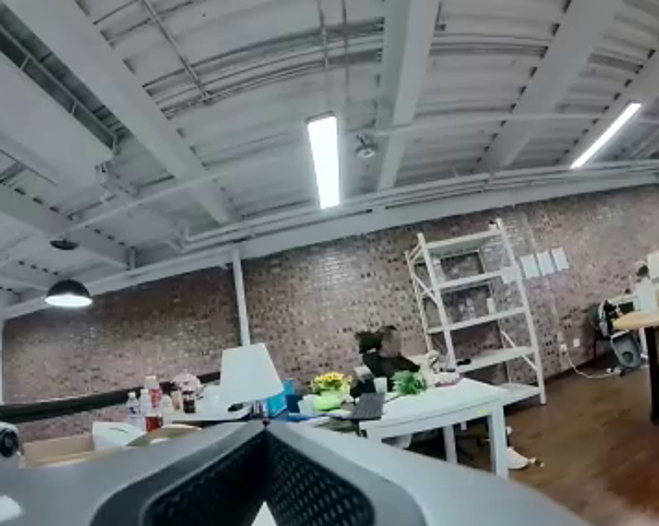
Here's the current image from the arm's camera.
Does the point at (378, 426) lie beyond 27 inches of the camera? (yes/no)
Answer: yes
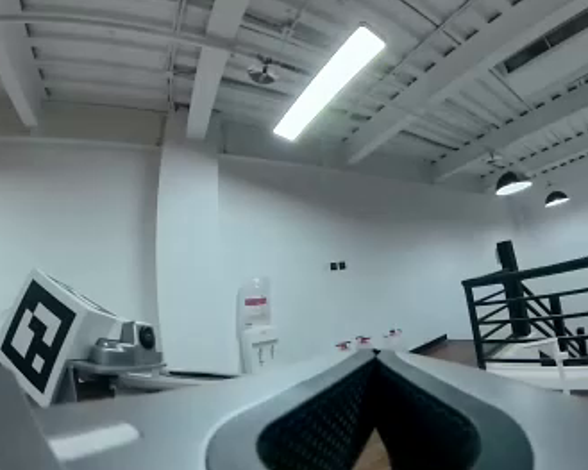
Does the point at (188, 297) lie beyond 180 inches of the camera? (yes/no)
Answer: no
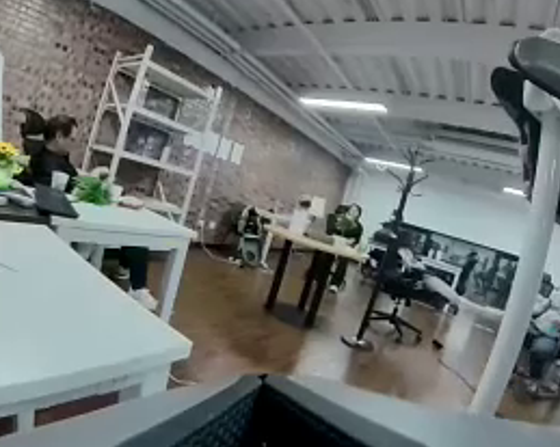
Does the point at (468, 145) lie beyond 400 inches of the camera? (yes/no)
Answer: no
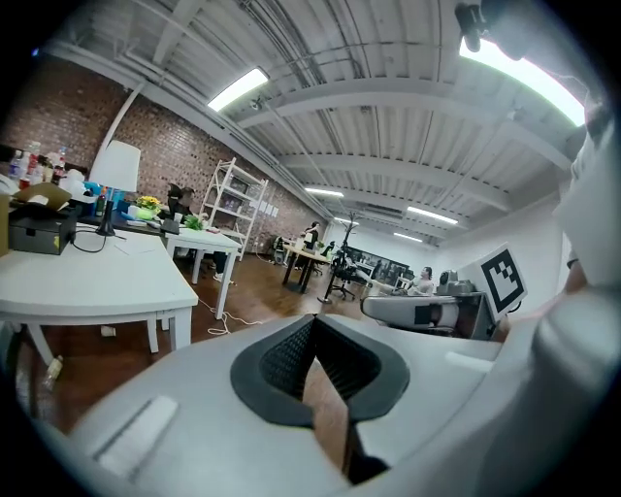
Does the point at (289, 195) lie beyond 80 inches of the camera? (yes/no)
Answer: yes
